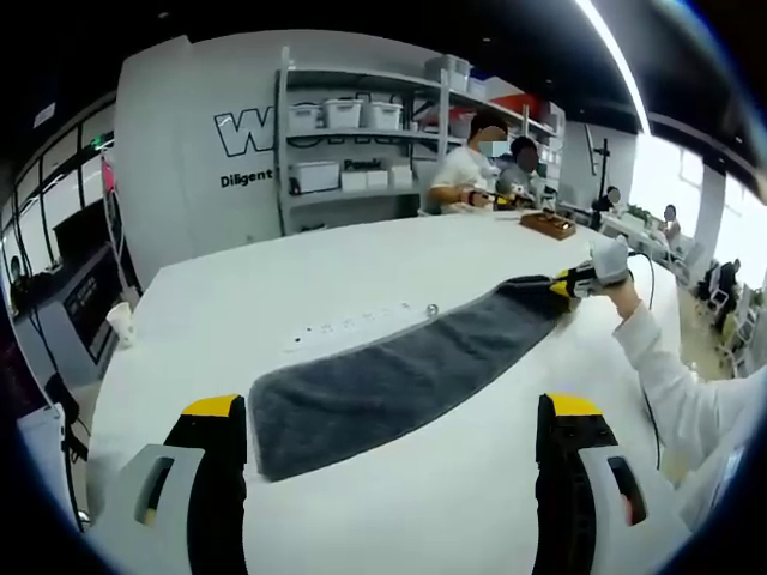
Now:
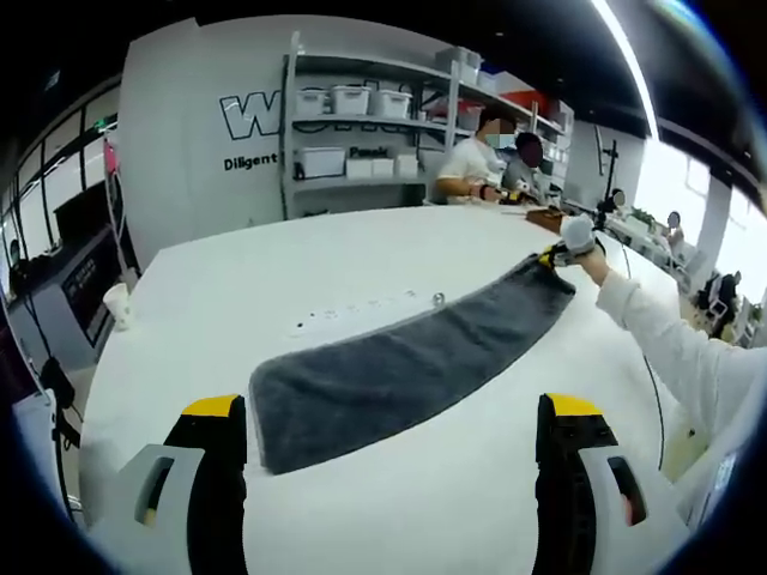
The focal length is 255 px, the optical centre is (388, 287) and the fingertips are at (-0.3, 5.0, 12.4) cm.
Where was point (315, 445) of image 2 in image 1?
[309, 453]
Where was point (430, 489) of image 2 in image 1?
[423, 494]
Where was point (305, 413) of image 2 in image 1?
[300, 424]
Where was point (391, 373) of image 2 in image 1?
[382, 385]
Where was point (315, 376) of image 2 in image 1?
[311, 389]
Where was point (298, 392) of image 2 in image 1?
[295, 405]
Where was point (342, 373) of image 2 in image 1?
[336, 385]
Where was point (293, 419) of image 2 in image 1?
[288, 430]
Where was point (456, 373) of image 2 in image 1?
[446, 383]
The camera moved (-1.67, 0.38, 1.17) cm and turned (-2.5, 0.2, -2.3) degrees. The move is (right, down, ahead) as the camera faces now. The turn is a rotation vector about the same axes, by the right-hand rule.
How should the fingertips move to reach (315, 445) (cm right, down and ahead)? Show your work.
In image 1: (309, 453)
Lens distortion: too large to triangulate
Estimated depth ≈ 23.3 cm
Right of the camera ≈ -8.0 cm
Down from the camera ≈ 17.4 cm
Offset = (right, down, depth) - fingertips = (-8.0, 17.4, 23.3) - (-0.3, 5.0, 12.4) = (-7.7, 12.4, 10.9) cm
Would closing now pinch that exact spot? no
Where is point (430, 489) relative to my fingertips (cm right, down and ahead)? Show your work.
In image 1: (423, 494)
Lens distortion: too large to triangulate
Estimated depth ≈ 20.2 cm
Right of the camera ≈ 4.4 cm
Down from the camera ≈ 21.2 cm
Offset = (right, down, depth) - fingertips = (4.4, 21.2, 20.2) - (-0.3, 5.0, 12.4) = (4.7, 16.2, 7.8) cm
Would closing now pinch that exact spot? no
